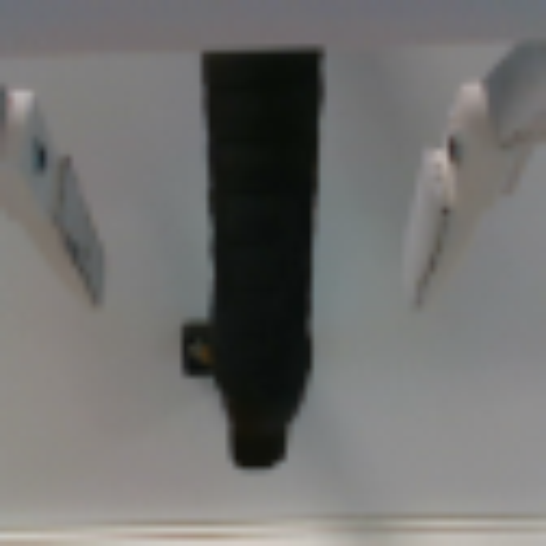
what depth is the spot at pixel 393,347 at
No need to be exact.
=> 32 centimetres from the camera.
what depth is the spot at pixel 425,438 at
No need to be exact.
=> 34 centimetres from the camera.
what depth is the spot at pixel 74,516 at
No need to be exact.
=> 35 centimetres from the camera.
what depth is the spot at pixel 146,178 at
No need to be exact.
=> 29 centimetres from the camera.
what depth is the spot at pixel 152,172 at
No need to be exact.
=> 29 centimetres from the camera.
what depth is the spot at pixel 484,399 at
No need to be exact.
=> 34 centimetres from the camera.
